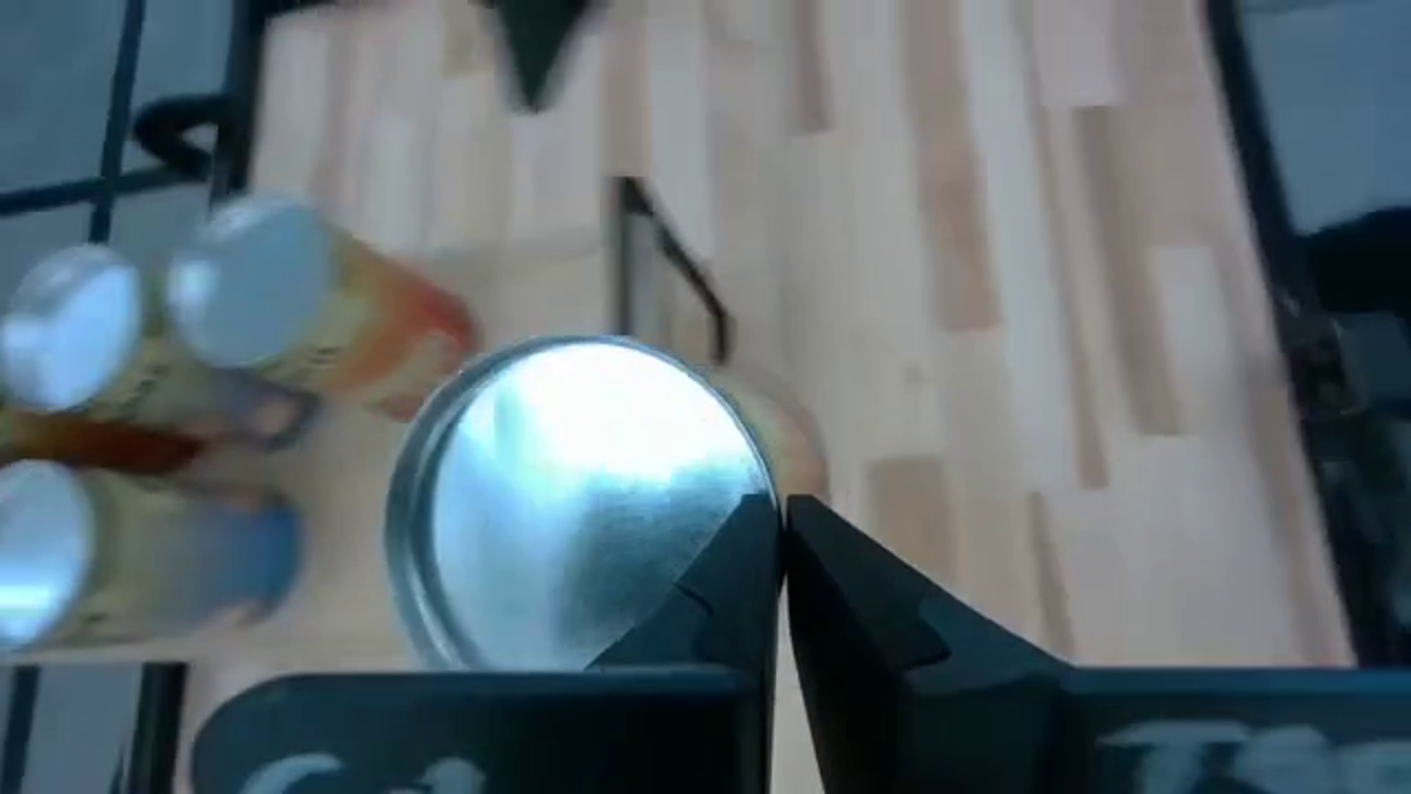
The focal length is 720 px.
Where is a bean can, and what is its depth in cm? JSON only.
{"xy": [144, 559], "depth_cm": 26.5}
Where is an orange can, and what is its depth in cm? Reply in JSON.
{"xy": [296, 307], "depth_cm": 25.1}
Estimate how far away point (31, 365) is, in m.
0.28
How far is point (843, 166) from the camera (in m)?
0.48
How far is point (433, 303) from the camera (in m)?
0.31
